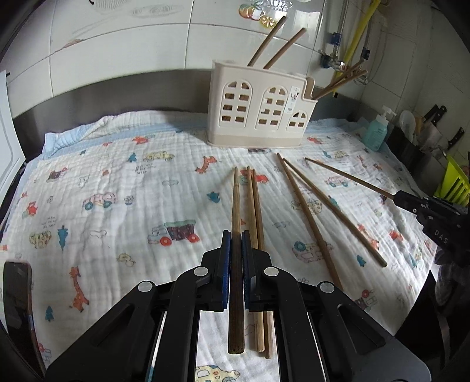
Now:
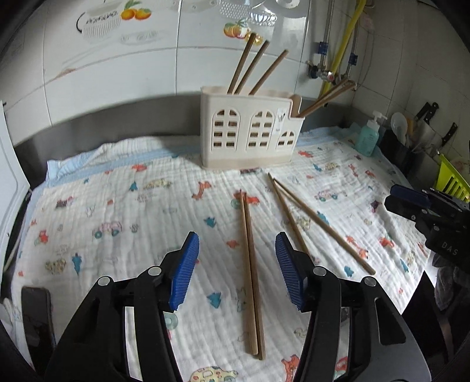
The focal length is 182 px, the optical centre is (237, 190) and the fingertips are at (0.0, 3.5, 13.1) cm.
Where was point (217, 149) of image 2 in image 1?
[225, 123]
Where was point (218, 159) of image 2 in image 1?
[225, 135]
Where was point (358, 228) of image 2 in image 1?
[369, 217]
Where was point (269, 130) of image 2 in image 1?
[281, 109]
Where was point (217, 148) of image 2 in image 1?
[225, 123]
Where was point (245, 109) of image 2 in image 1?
[258, 83]
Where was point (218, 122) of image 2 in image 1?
[229, 94]
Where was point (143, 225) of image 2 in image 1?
[139, 197]
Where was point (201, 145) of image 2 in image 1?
[208, 119]
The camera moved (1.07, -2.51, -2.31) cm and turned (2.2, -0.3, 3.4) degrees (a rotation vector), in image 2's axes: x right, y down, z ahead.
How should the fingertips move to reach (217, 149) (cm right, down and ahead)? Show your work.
Same point in image 1: (225, 123)
Lens distortion: too large to triangulate
Estimated depth ~ 30.9 cm
Right of the camera ~ -3.5 cm
Down from the camera ~ -7.1 cm
Offset = (right, down, depth) - fingertips = (-3.5, -7.1, 30.9) - (0.0, 3.5, 13.1) = (-3.5, -10.6, 17.8) cm
Between the fingers? no
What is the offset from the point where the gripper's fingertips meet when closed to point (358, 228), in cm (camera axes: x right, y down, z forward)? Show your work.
Same point in image 1: (369, 217)
Lens distortion: too large to triangulate
Estimated depth ~ 26.2 cm
Right of the camera ~ 21.4 cm
Down from the camera ~ 6.7 cm
Offset = (right, down, depth) - fingertips = (21.4, 6.7, 26.2) - (0.0, 3.5, 13.1) = (21.4, 3.2, 13.1) cm
Between the fingers? no
